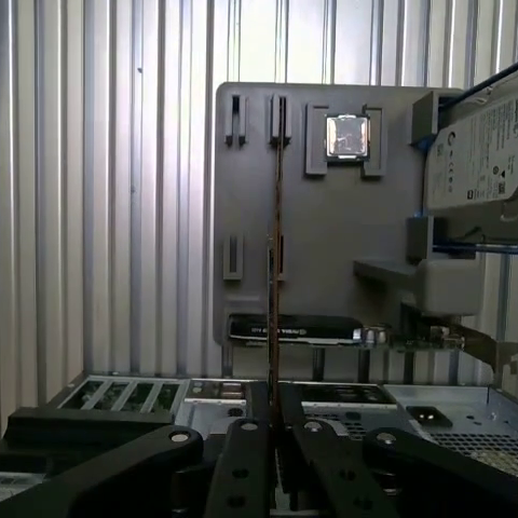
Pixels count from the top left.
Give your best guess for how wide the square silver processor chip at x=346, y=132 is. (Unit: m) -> 0.033 metres
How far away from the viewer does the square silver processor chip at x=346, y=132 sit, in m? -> 0.332 metres
